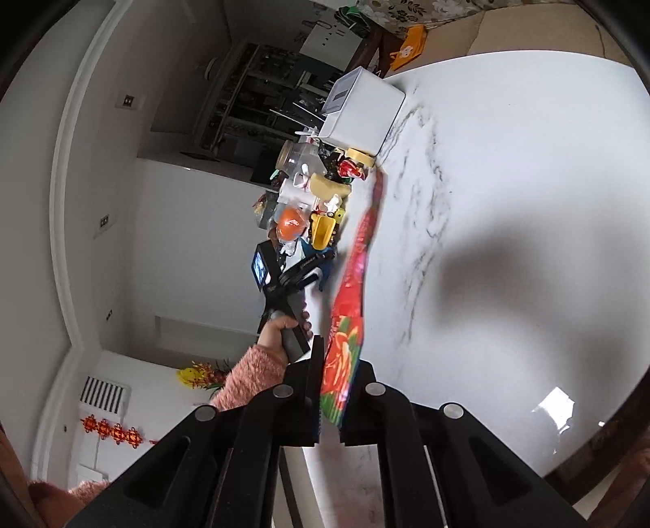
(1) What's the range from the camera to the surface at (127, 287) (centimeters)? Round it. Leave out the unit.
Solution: 305
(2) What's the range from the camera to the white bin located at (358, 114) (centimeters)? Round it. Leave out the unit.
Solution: 38
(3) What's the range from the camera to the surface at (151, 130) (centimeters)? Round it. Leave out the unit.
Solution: 253
